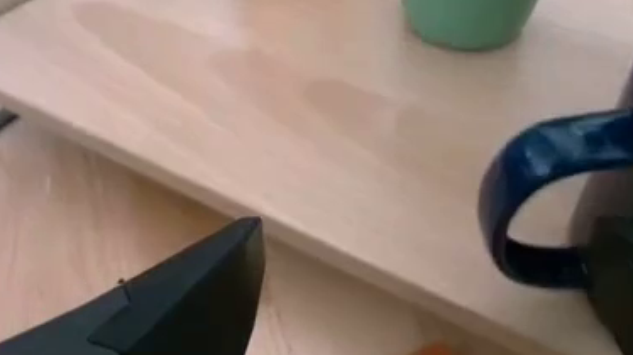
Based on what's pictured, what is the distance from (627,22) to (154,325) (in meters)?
0.240

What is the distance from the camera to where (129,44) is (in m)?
0.243

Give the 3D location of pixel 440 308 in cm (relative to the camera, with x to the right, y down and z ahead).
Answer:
(3.4, 3.5, 14.7)

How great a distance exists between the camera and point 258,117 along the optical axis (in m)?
0.201

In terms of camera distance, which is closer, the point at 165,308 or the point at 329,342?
the point at 165,308

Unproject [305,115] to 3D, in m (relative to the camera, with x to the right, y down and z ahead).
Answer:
(-0.004, -0.023, 0.200)

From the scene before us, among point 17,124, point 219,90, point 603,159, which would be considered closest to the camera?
point 603,159

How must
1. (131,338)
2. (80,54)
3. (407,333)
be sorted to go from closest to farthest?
(131,338), (407,333), (80,54)

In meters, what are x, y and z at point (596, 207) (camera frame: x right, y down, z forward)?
(0.064, 0.007, 0.120)

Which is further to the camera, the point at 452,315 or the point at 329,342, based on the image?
the point at 329,342

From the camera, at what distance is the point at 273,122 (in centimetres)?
19.8

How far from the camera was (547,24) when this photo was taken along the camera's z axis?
0.755 ft

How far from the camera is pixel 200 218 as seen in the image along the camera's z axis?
236 millimetres

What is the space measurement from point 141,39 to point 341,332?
5.94 inches

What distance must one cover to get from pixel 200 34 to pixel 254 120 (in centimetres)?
6.7

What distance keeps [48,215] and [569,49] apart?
22.9 centimetres

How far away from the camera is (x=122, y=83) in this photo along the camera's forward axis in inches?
8.84

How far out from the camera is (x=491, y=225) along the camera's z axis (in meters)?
0.100

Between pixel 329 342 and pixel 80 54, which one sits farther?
pixel 80 54

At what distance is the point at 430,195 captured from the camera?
0.554ft

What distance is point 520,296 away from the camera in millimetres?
143

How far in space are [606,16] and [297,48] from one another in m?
0.140

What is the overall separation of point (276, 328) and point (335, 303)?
2.3 cm
